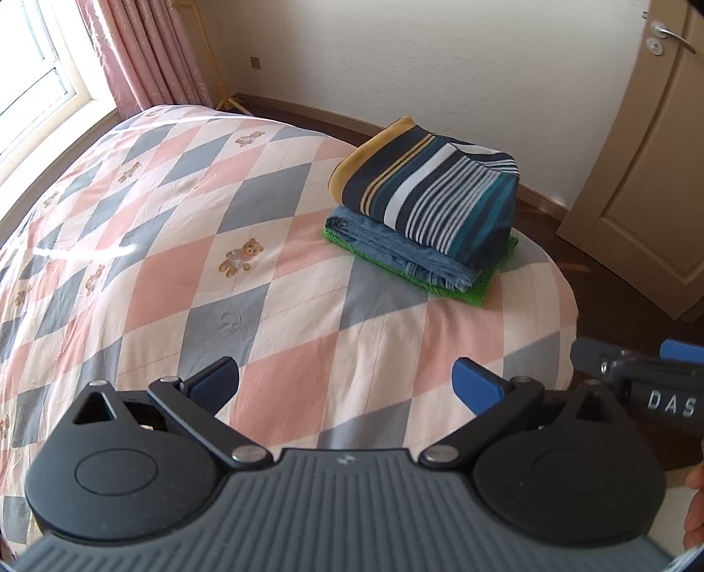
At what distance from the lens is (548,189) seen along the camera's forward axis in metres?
1.204

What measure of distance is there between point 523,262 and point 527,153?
0.969 meters

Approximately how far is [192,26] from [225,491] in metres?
2.219

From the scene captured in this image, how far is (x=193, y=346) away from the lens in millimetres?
452

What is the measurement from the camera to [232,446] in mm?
63

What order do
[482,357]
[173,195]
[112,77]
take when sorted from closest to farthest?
[482,357] < [173,195] < [112,77]

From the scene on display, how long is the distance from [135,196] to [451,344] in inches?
29.73

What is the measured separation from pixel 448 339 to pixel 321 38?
5.246ft

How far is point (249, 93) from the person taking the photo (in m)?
2.028

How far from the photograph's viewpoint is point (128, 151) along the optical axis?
80.7 cm

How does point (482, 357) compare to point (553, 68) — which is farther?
point (553, 68)

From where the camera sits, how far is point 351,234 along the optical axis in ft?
1.640

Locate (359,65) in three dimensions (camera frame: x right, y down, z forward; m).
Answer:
(0.061, -1.042, 1.349)

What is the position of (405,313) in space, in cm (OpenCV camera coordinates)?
(8.3, 4.8, 45.2)

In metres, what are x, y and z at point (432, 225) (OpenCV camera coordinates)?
(0.117, -0.074, 0.433)

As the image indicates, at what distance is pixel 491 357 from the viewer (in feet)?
1.317

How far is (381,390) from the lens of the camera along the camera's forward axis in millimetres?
402

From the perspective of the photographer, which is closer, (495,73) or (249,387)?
(249,387)

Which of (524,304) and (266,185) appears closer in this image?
(524,304)

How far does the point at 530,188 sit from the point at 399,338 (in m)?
1.217

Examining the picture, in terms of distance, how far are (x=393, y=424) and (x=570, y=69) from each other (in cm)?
121.0

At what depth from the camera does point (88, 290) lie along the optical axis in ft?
1.741

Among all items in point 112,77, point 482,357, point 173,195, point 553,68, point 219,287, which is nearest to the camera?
point 482,357
